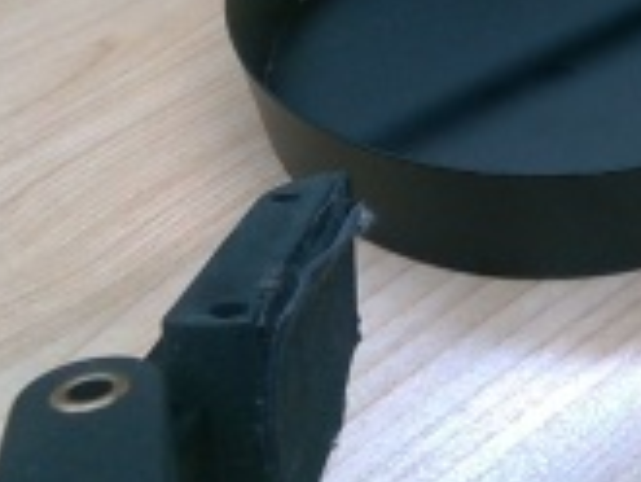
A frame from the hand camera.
Tell me the distance from the viewpoint to the tray wall near <538, 207>. [mm] -> 151 mm
In this picture, how far from the camera is the point at <67, 464>, in mm? -> 65 mm
Estimate how far from the lens the point at <192, 410> is. [mm] -> 76 mm
Let me check the distance from the tray wall near <538, 207> to the point at <491, 40>. [mm] -> 80 mm
What's the depth of the point at <592, 5> in this frame, in mm? -> 217 mm
